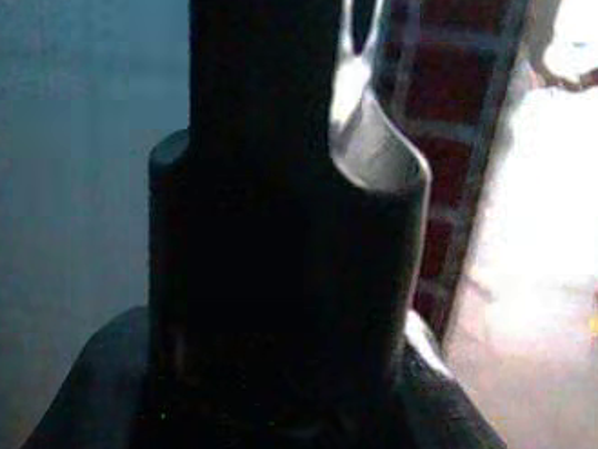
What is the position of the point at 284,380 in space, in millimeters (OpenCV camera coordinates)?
(-1, 14, 64)

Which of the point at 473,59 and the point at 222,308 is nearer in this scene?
the point at 222,308

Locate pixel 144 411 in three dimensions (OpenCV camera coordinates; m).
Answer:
(-0.015, 0.018, 0.070)

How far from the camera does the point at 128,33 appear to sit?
1.454 ft

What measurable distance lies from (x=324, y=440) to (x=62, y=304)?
19.83 inches

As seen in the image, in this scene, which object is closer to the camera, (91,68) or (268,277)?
(268,277)

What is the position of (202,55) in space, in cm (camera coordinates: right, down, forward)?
(-0.8, -1.4, 6.3)

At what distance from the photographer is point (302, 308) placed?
62 millimetres

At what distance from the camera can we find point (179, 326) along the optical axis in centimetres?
6.6

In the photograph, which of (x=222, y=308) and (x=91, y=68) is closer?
(x=222, y=308)

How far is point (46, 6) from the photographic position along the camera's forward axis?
1.457ft

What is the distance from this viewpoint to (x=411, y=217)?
6.4 centimetres

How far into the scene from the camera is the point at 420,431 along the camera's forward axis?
68 mm

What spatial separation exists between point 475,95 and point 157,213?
0.381 meters

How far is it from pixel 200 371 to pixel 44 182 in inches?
18.18

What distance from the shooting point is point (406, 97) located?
43.3 cm

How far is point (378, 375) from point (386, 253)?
0.039ft

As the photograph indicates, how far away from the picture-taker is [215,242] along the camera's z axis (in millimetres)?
62

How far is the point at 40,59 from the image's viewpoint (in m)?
0.458

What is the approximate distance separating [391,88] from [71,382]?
37.9cm
